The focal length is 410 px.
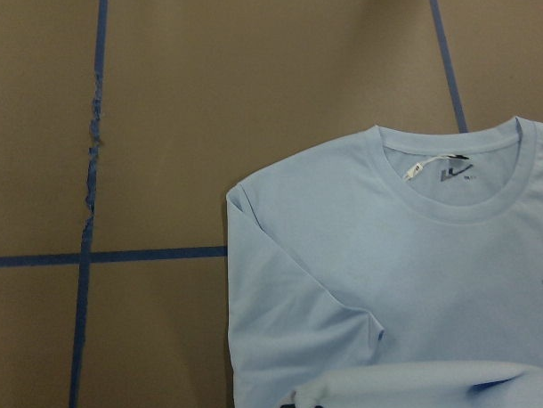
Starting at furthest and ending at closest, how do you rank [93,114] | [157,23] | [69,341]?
[157,23] > [93,114] > [69,341]

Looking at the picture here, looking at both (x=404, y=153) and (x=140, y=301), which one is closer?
(x=140, y=301)

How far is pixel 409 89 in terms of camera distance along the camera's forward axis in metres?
0.472

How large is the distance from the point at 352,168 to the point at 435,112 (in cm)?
12.2

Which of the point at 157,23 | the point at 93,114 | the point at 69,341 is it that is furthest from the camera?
the point at 157,23

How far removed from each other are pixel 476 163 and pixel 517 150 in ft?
0.169

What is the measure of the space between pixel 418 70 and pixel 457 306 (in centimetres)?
26.6

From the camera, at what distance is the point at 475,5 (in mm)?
513

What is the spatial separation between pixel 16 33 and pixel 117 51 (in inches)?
4.63

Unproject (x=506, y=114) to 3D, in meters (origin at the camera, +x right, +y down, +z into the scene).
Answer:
(0.267, -0.102, 0.469)

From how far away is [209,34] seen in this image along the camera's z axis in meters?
0.480

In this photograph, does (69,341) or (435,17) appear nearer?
(69,341)

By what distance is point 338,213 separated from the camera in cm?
41.8

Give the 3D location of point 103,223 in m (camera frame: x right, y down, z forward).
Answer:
(-0.165, 0.019, 0.407)

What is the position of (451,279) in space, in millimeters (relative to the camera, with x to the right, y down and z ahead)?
(176, 74, 403)

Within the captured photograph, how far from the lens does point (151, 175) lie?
42.5cm

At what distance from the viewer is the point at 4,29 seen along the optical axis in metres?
0.469

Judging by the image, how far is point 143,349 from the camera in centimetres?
37.4

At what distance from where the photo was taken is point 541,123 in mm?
464

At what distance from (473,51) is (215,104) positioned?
312 mm

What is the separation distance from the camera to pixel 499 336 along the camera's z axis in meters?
0.389

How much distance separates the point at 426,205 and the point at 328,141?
0.121 meters

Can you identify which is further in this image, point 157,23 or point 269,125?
point 157,23
